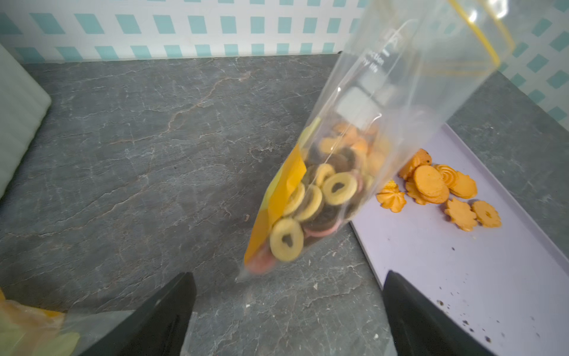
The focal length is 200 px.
Compute the lateral displacement of the tray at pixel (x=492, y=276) from the center of the fingertips. Answer in inches.
right: 10.3
Approach-axis distance from fingertips to the tray, please. Answer in inches.
4.2
